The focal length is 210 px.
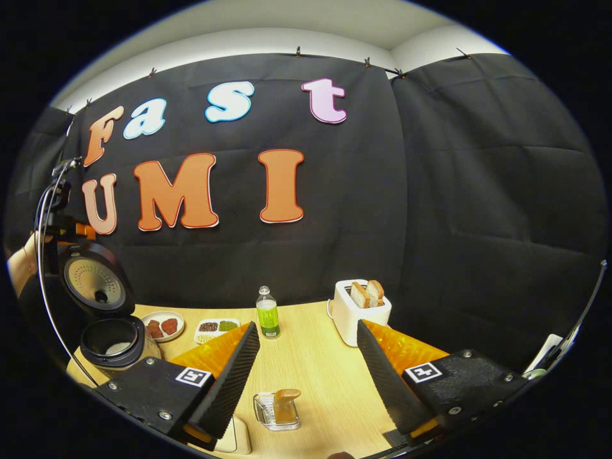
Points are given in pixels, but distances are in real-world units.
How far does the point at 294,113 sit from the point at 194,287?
0.891 meters

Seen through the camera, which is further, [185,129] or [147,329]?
[185,129]

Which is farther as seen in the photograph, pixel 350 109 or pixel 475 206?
pixel 350 109

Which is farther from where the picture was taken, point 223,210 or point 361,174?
point 361,174

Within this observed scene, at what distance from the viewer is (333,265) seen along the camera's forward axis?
82.4 centimetres

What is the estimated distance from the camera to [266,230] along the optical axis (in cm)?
73.9

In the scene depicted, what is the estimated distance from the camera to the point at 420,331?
70.3 centimetres

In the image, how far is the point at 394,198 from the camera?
2.685ft

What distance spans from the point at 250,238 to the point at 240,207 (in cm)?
13.7

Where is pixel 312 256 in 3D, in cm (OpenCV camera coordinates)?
(2.7, 12.2, 79.7)

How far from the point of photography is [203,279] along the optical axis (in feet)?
2.372

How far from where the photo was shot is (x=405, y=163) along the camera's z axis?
0.801 meters

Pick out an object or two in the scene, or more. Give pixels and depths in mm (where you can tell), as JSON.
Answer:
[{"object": "bottle", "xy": [267, 313], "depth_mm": 522}, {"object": "rice cooker", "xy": [114, 342]}, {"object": "tray", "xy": [212, 331], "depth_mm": 548}, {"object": "clear chopstick holder", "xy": [275, 411]}]

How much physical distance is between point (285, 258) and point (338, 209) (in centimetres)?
30.0

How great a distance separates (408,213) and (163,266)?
3.565 ft

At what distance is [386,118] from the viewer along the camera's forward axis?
74.3cm

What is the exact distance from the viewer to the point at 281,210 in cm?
73.6

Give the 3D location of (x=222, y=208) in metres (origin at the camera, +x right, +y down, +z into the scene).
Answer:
(-0.305, -0.089, 0.688)
